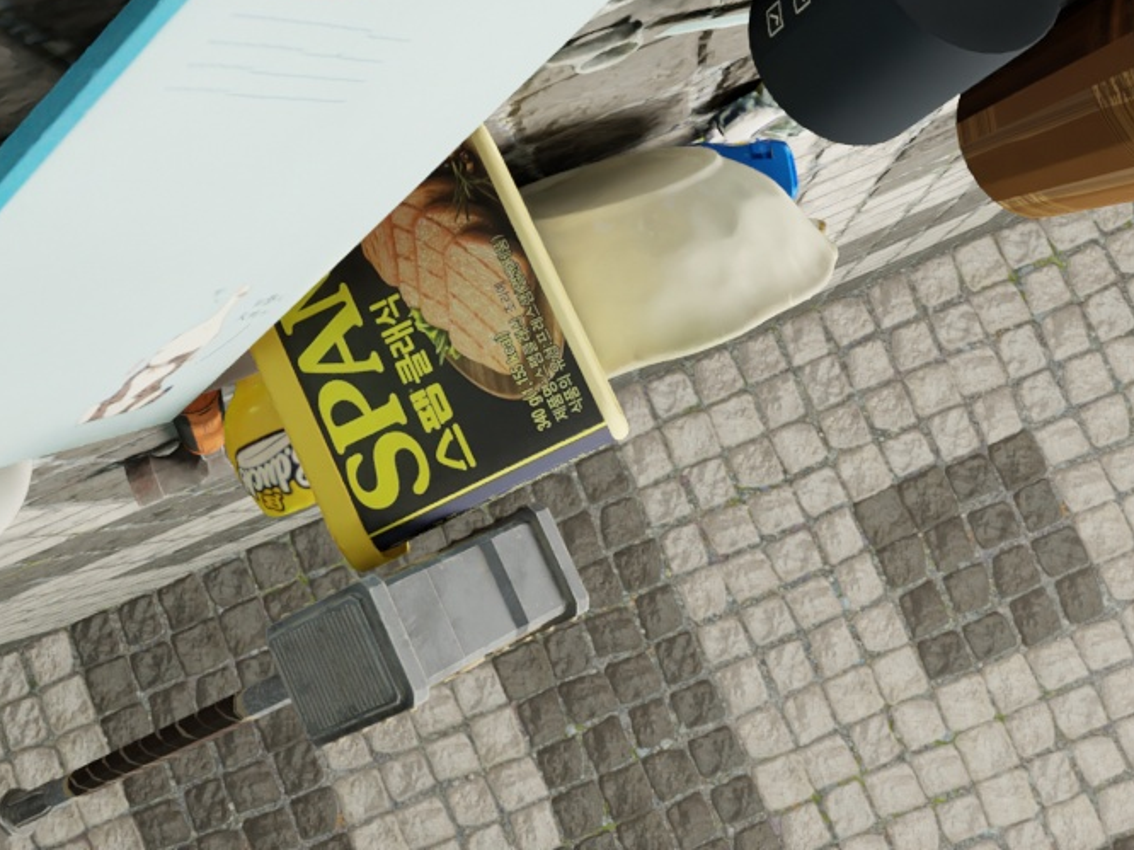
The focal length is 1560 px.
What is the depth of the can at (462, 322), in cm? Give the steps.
Edges: (464, 141), (616, 443)
Physical span ≈ 12.3 cm
Apparent span = √((616 − 464)² + (443 − 141)²) = 338 px
Depth = focal length × physical span / apparent span = 1560 × 12.3 / 338 = 56.8 cm
